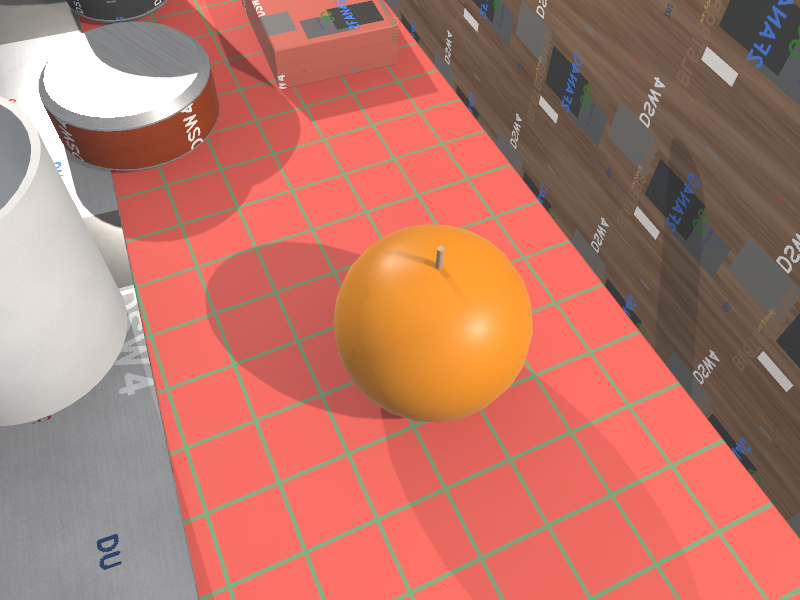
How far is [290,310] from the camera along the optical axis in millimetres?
323

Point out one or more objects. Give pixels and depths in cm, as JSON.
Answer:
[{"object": "can", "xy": [130, 95], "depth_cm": 34.7}]

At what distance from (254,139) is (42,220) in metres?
0.168

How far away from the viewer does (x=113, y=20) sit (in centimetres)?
43.2

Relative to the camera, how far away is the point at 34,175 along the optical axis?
0.228 metres

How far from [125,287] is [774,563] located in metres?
0.290

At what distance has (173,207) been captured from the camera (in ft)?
1.170

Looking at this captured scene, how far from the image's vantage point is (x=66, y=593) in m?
0.249

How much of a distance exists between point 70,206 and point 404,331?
13.0cm

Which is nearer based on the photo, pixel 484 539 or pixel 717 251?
pixel 484 539

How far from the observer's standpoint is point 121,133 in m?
0.341

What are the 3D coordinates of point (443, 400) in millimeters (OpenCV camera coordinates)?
(15, 35, 250)

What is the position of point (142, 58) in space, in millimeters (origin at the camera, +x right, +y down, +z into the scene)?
(-132, -124, 364)

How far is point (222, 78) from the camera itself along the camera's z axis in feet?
1.361

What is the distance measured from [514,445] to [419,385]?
2.53 inches

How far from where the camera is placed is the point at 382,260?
0.840ft

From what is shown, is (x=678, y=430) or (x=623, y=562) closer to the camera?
(x=623, y=562)

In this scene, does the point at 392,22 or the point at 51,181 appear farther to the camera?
the point at 392,22
